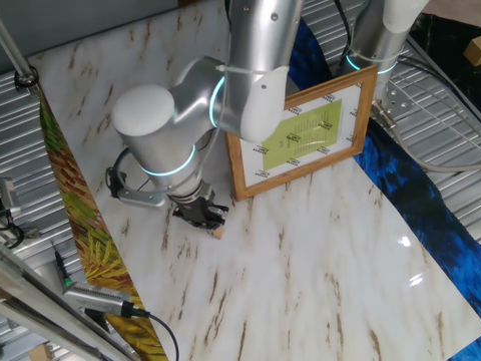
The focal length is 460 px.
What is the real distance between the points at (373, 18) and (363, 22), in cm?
3.4
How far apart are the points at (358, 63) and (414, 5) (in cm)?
19.2
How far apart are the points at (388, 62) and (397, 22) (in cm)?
12.9
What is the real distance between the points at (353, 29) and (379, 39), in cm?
7.7
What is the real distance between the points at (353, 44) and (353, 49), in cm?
1.2
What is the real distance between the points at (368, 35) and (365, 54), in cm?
5.2
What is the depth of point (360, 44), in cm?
102.5
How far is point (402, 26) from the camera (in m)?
0.956
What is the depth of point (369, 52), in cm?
102.5
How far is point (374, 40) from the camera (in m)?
0.993
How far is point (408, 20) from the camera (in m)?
0.946
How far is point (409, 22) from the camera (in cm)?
95.8
